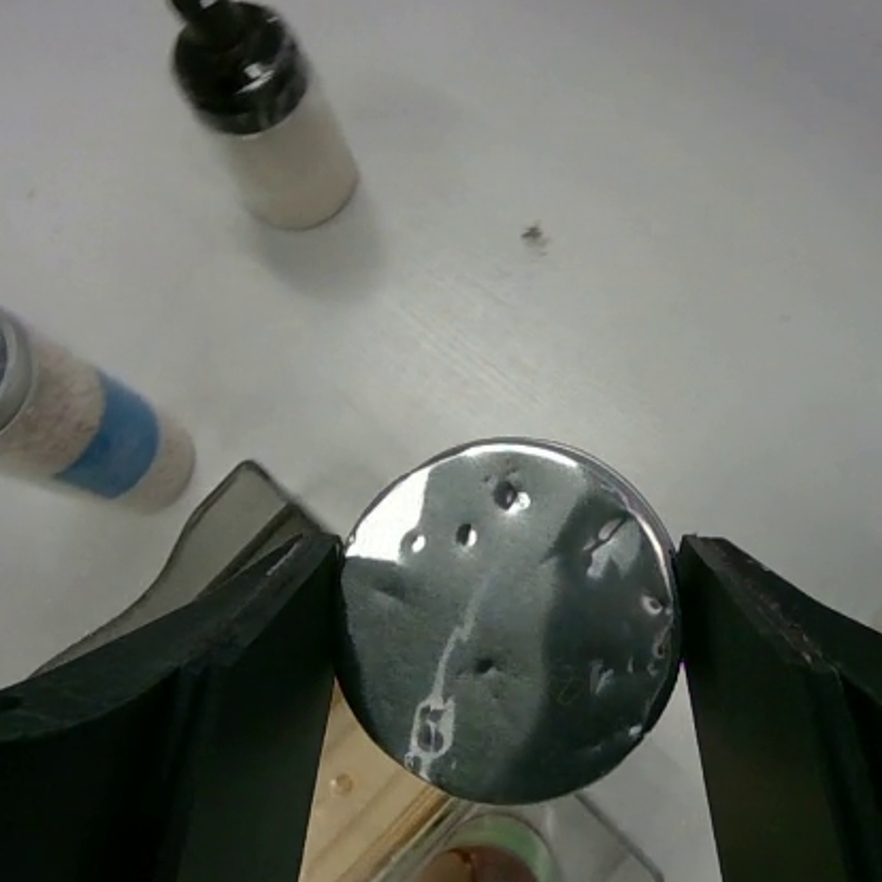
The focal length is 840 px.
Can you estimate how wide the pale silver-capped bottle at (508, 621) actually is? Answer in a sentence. I'd estimate 5.3 centimeters.
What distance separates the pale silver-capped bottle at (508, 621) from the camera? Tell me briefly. 13.0 centimeters.
